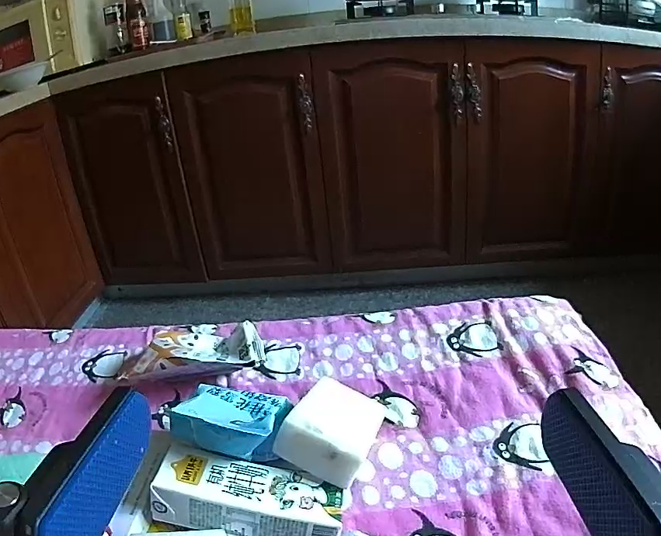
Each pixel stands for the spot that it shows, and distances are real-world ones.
the point at (622, 367) / the point at (406, 134) distance - 0.8 m
larger camera distance the point at (475, 389) or the point at (614, 153) - the point at (614, 153)
the point at (406, 134) z distance from camera - 1.2 m
d(the point at (614, 153), the point at (265, 197)) - 1.0 m
distance camera to the point at (391, 521) - 0.3 m
